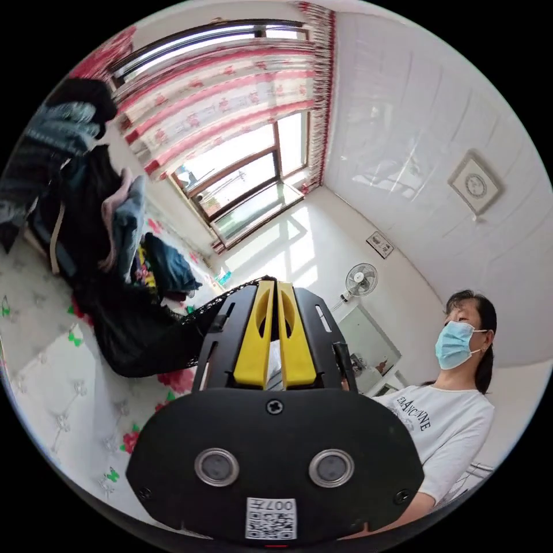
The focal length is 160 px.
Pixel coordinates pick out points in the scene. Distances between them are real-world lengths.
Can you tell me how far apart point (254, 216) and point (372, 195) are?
2.281 m

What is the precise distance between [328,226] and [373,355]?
2.537 m

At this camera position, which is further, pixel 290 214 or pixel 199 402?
pixel 290 214

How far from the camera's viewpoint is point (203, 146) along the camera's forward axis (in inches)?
52.10

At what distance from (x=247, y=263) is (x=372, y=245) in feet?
7.896

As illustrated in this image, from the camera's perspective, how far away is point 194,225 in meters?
2.239

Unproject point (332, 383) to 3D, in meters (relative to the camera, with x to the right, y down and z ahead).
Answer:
(0.023, 0.043, 0.059)

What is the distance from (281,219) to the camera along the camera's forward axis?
3.030 meters

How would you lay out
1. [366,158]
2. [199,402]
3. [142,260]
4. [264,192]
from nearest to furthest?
[199,402] → [142,260] → [366,158] → [264,192]

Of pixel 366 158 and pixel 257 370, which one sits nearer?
pixel 257 370

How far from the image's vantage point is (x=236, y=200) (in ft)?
8.944

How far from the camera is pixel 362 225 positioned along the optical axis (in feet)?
9.539

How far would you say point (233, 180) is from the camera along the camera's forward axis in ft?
7.751

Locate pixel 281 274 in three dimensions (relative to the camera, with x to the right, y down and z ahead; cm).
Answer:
(5.8, -13.4, 278.0)

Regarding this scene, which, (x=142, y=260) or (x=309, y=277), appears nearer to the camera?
(x=142, y=260)

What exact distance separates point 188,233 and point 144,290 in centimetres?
201.2

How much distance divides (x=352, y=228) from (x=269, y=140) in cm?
218.7

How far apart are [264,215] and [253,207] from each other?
0.884 feet

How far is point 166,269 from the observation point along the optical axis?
74.7cm

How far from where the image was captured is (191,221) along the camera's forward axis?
84.54 inches

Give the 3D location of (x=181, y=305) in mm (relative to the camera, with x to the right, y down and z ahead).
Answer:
(-690, 163, 1040)

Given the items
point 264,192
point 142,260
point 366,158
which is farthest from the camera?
point 264,192

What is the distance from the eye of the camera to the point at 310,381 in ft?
0.202
